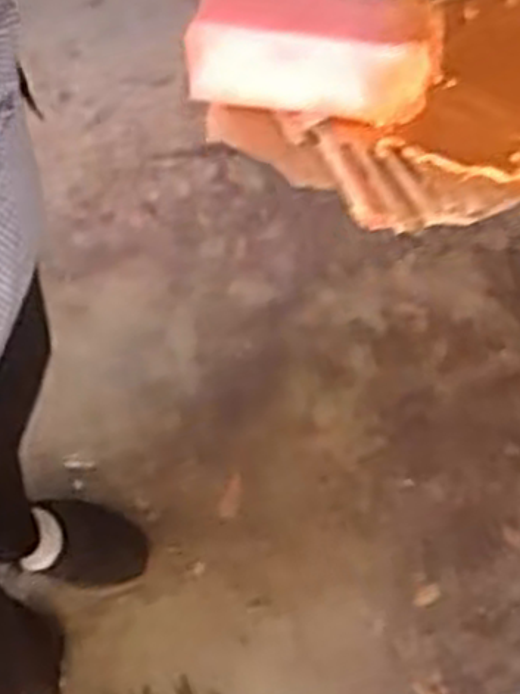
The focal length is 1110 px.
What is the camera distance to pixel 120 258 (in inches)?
60.98

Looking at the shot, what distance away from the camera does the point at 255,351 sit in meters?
1.459

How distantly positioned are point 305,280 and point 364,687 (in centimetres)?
52.4

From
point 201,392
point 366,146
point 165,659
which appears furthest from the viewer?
point 201,392

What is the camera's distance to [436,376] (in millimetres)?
1472

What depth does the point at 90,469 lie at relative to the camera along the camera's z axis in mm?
1361

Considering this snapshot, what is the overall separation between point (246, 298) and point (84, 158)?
1.147ft

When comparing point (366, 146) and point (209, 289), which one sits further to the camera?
point (209, 289)

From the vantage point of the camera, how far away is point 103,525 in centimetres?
132.5

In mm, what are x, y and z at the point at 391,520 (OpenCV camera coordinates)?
(154, 204, 1352)

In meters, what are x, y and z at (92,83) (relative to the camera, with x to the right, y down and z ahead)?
(-0.257, -0.404, 1.658)

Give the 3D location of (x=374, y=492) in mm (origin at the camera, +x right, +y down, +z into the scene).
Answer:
(138, 174, 1372)

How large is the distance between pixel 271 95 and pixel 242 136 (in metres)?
0.018

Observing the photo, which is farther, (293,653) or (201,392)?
(201,392)

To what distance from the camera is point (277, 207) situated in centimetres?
155.6

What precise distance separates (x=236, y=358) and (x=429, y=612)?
389 millimetres

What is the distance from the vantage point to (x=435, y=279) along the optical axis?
1509mm

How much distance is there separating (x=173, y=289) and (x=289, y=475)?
30.8cm

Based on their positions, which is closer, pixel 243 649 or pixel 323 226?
pixel 243 649

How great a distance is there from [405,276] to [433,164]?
114.4cm

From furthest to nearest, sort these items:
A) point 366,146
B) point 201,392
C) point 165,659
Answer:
point 201,392 > point 165,659 > point 366,146

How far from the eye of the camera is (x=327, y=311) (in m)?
1.477

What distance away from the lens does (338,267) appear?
1.518 meters
